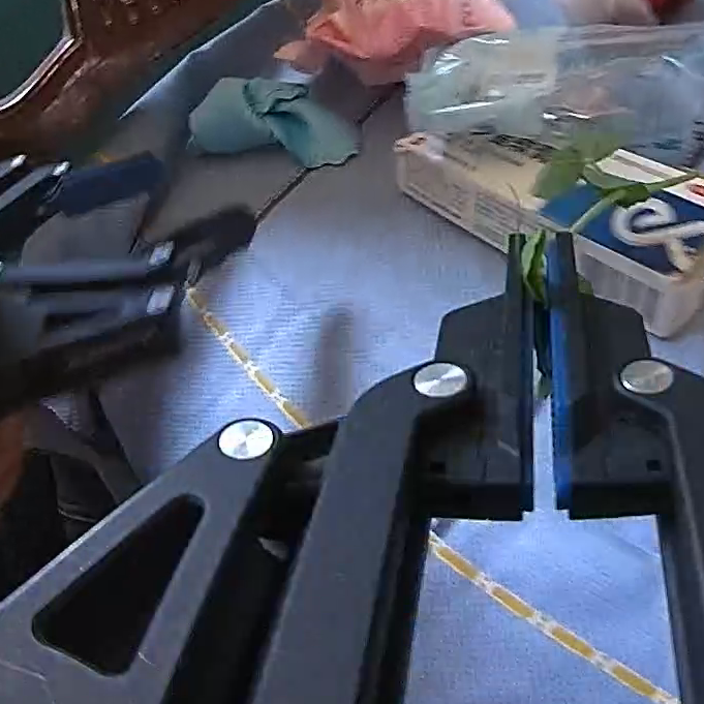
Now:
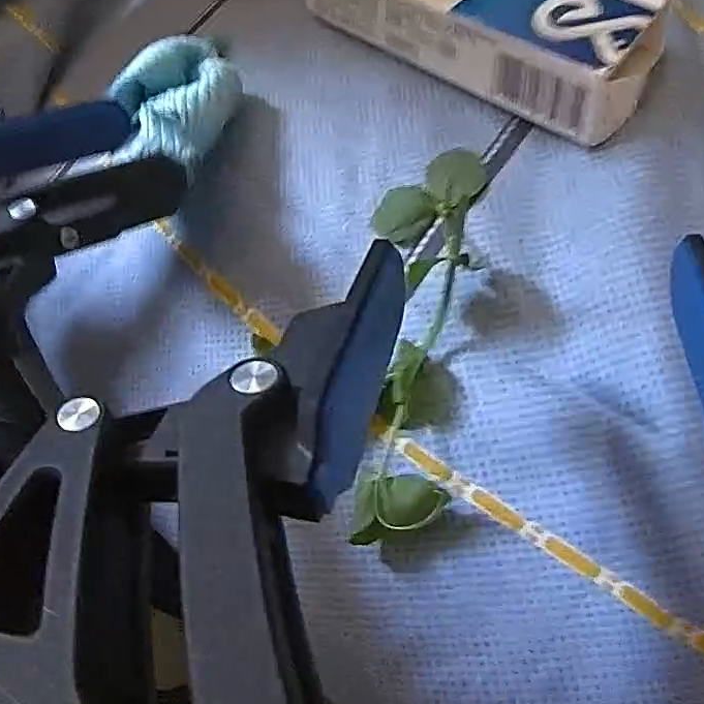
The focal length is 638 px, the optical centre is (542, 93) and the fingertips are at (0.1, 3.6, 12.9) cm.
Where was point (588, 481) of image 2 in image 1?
[647, 620]
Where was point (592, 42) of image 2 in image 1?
[666, 248]
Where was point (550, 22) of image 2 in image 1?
[628, 227]
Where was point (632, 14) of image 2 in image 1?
[702, 220]
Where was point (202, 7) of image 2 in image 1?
[291, 172]
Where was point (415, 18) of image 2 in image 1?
[504, 213]
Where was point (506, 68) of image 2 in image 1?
[587, 265]
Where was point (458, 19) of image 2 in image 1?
[545, 220]
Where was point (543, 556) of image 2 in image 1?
[609, 680]
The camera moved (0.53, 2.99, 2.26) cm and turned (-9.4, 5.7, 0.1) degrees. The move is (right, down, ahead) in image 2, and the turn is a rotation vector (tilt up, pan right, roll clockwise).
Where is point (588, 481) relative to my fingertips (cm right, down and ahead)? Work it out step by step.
In image 1: (647, 620)
Lens distortion: too large to triangulate
Depth ≈ 12.4 cm
Right of the camera ≈ 1.0 cm
Down from the camera ≈ 8.7 cm
From the fingertips = (right, down, depth) − fingertips = (1.0, 8.7, 12.4) − (0.1, 3.6, 12.9) = (0.9, 5.1, -0.5) cm
Between the fingers? no
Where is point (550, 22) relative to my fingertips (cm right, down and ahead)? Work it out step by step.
In image 1: (628, 227)
Lens distortion: small
With the camera's turn undone = (628, 227) rotated by (9.4, -5.7, -0.1) degrees = (563, 120)
Disparity in y = 120 − 22 = 98 px
Pixels from centre = 120 − 93 = 27 px
Depth = (focal length × move down − pixels from centre × move ahead) / disparity = (638 × 2.99 − 27 × 2.26) / 98 = (1907.62 − 61.02) / 98 = 1846.6 / 98 = 18.8 cm
Right of the camera = (x − centre x) × depth / focal length = (550 − 542) × 18.8 / 638 = 0.2 cm
Down from the camera = (y − centre y) × depth / focal length = (22 − 93) × 18.8 / 638 = -2.1 cm
From the fingertips = (right, down, depth) − fingertips = (0.2, -2.1, 18.8) − (0.1, 3.6, 12.9) = (0.1, -5.7, 5.9) cm
Between the fingers? no
